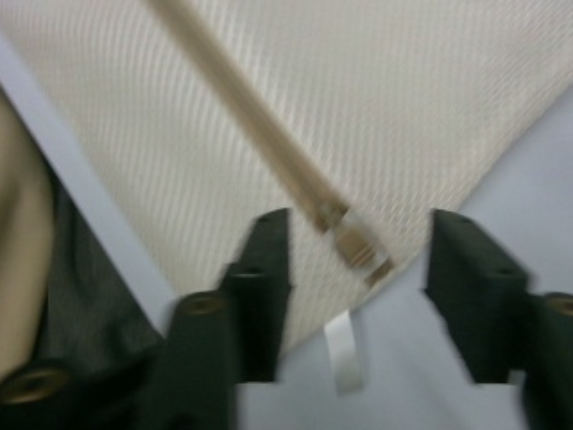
Input: real length of the white tag at pixel column 342, row 352, in centimetres? Tell me briefly.
Output: Somewhere around 2.8 centimeters.
Input: Let me know the depth of the white tag at pixel column 342, row 352. (in centimetres) Tell me briefly.
Output: It's roughly 15.1 centimeters from the lens.
Input: What's the grasp width for the white tag at pixel column 342, row 352, in centimetres? Tell me briefly.
Output: Around 1.1 centimeters across.
